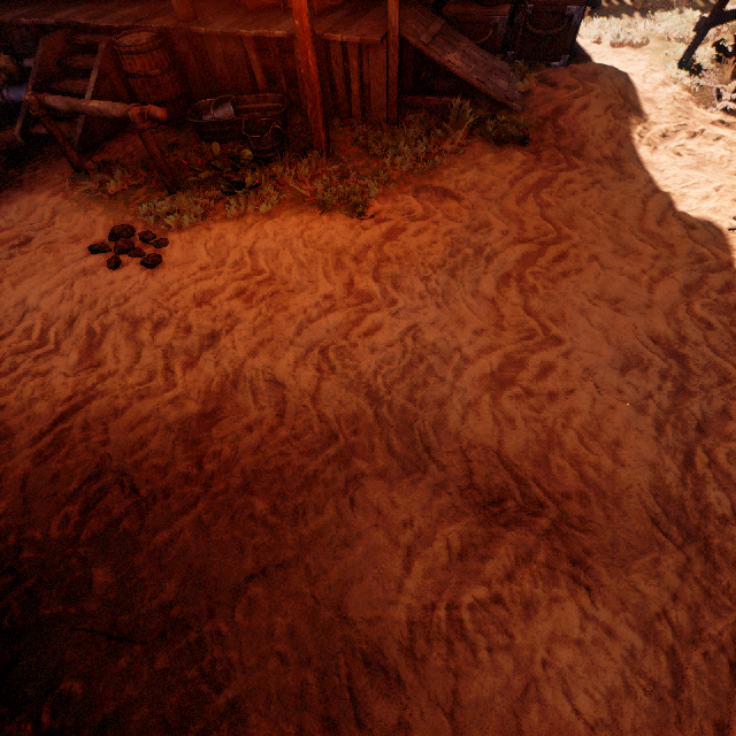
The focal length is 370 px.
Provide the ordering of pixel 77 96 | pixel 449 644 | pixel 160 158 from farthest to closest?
1. pixel 77 96
2. pixel 160 158
3. pixel 449 644

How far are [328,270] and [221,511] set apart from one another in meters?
2.33

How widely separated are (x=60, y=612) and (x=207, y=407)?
1.41 meters

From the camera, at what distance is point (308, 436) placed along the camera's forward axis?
103 inches

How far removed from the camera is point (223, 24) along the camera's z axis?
5.05 m

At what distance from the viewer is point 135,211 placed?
441 cm

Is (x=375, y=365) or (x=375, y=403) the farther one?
(x=375, y=365)

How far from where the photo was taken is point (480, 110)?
15.8ft

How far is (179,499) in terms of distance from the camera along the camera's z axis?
2434mm

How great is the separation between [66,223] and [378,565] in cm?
507

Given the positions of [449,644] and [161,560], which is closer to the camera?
[449,644]

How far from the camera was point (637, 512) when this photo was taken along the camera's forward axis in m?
2.25

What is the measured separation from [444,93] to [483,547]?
20.7ft

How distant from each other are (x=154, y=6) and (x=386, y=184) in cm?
521

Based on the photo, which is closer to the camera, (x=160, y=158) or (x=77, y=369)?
(x=77, y=369)

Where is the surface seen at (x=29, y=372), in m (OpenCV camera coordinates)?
(-2.85, 0.03, 3.09)

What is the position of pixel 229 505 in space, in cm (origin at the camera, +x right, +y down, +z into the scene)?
(-90, 90, 240)

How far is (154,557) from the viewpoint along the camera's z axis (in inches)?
88.5

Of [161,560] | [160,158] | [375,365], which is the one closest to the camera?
[161,560]

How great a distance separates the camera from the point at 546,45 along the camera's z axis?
5984 millimetres

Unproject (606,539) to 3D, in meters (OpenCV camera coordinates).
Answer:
(1.41, 1.01, 2.17)

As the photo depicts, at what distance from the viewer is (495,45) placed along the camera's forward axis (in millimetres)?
5711

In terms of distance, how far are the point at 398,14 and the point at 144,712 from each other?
254 inches
